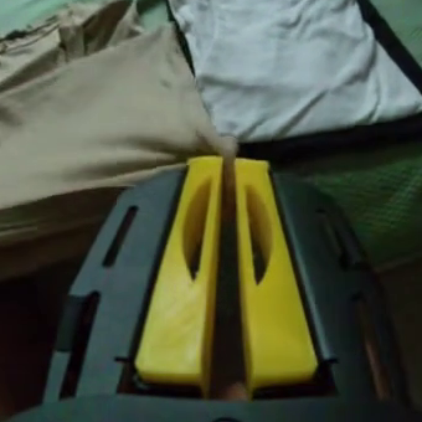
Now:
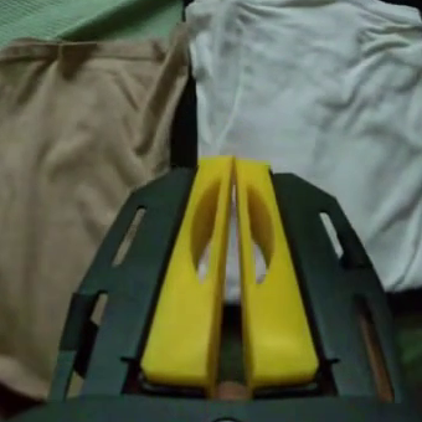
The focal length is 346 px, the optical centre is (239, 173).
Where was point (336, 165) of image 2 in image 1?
[296, 54]
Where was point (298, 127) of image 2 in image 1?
[262, 39]
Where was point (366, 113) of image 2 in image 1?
[312, 25]
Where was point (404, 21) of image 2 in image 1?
out of view
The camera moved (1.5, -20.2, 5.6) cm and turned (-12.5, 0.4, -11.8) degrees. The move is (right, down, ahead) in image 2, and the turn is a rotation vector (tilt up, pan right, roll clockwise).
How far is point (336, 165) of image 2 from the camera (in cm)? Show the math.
Match in image 1: (296, 54)
Lens distortion: small
With the camera's turn undone = (296, 54) rotated by (12.5, -0.4, 11.8) degrees = (333, -22)
Shift in y = -22 − 165 = -187 px
Pixels from centre = -22 − 173 = -195 px
Depth = (focal length × move down − pixels from centre × move ahead) / shift = (346 × (-20.2) − (-195) × 5.6) / (-187) = (-6989.2 − (-1092)) / (-187) = -5897.2 / (-187) = 31.5 cm
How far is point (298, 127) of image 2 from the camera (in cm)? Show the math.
Match in image 1: (262, 39)
Lens distortion: too large to triangulate
Depth by eye ≈ 31.5 cm
